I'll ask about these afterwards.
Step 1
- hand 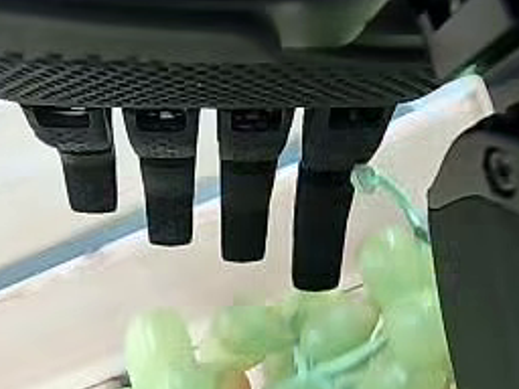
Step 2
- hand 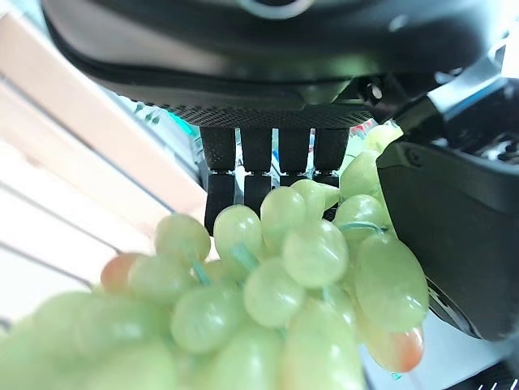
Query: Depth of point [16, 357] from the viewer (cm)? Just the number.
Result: 6.3
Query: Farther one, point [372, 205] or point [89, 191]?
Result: point [89, 191]
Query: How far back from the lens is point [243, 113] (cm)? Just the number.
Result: 8.1
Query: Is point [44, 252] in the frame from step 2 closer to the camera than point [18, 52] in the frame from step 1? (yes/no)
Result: No.
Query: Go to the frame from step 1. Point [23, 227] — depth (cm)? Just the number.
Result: 25.5
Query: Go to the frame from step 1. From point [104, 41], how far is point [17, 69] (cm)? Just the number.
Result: 1.6
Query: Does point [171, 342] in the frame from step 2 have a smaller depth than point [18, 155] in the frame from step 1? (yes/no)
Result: Yes.
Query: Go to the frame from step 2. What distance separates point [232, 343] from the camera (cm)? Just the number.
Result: 6.3
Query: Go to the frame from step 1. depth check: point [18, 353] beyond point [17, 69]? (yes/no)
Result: Yes.
